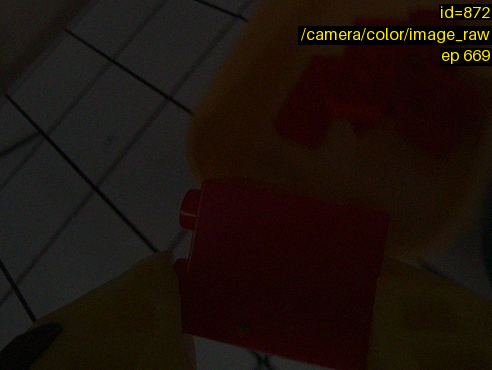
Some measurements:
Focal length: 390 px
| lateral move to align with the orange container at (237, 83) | 2.1 cm left |
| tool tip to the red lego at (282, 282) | 2.3 cm |
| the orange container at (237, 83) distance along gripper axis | 18.3 cm |
